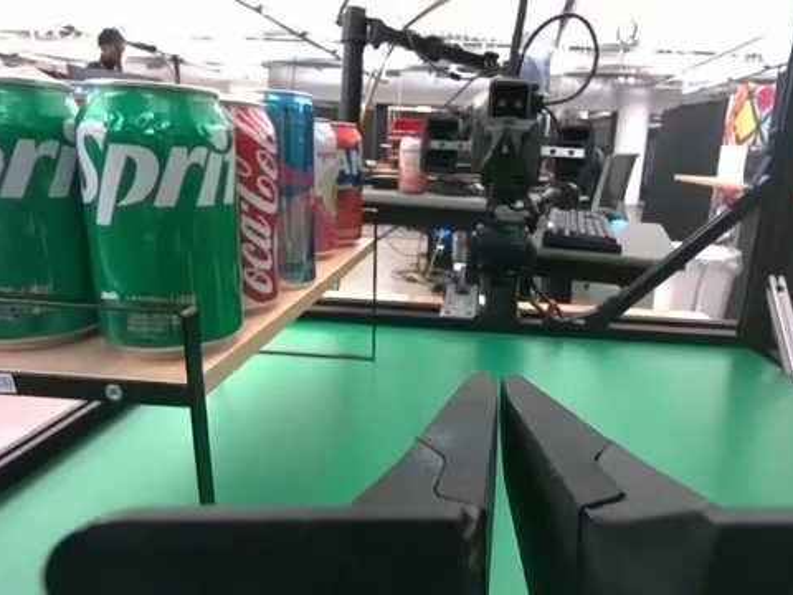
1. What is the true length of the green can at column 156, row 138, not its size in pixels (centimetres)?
about 9.9 cm
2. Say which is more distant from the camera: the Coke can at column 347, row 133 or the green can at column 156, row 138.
the Coke can
